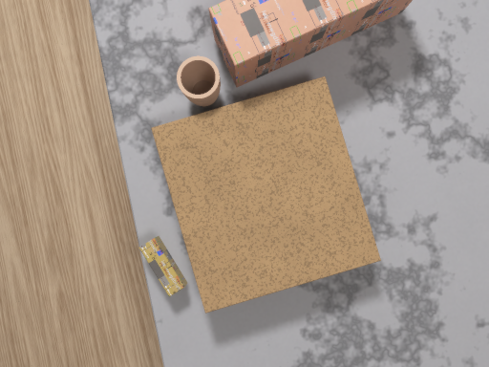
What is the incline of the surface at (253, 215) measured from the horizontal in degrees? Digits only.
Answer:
0
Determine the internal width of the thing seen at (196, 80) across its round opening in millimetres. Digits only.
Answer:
40
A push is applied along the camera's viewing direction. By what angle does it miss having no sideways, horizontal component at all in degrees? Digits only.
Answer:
1
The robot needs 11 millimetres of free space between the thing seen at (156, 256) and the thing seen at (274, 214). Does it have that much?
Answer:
Yep.
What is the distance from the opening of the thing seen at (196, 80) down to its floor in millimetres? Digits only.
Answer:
71
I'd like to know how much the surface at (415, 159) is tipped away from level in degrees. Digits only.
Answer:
0
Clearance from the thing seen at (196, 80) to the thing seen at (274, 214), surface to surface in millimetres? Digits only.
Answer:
11
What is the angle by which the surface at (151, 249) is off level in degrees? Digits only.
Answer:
0
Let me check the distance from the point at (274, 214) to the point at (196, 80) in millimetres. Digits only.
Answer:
200
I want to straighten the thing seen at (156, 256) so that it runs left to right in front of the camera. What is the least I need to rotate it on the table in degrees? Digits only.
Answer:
58
